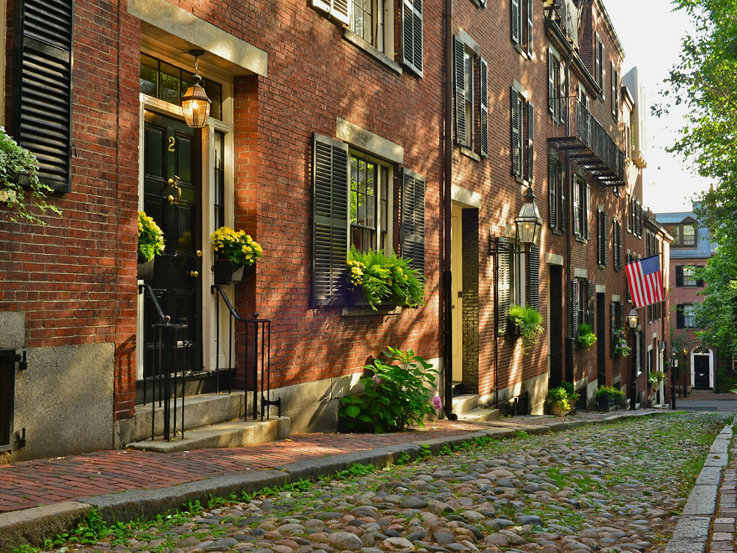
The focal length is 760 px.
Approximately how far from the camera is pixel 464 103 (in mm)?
13646

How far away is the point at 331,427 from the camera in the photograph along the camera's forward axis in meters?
9.11

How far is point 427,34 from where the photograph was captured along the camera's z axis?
1194 centimetres

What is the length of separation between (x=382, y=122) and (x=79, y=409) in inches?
246

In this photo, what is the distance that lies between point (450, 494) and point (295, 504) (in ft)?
3.88

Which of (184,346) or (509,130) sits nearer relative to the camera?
(184,346)

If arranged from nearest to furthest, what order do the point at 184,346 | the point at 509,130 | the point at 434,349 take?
the point at 184,346
the point at 434,349
the point at 509,130

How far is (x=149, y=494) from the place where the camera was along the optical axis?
4615 mm

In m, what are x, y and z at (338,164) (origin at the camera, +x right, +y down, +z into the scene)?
(-0.37, -1.37, 9.24)

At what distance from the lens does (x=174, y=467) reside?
546 cm

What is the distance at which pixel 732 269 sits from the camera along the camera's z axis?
100 feet

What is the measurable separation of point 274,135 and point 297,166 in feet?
1.75

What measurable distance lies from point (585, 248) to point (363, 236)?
14.7 m

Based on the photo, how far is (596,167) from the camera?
2305 cm

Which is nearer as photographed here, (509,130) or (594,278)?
(509,130)

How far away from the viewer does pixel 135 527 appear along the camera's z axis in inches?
172

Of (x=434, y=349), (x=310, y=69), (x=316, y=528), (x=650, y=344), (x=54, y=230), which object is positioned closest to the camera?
(x=316, y=528)

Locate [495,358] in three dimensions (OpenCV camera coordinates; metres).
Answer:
(2.45, 1.57, 14.53)

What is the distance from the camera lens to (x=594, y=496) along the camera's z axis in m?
6.15

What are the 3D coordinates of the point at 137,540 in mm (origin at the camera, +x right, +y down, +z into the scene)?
(-1276, 1456, 4167)

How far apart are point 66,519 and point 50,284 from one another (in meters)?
2.02

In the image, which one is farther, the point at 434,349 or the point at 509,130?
the point at 509,130

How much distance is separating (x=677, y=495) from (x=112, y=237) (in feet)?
16.7
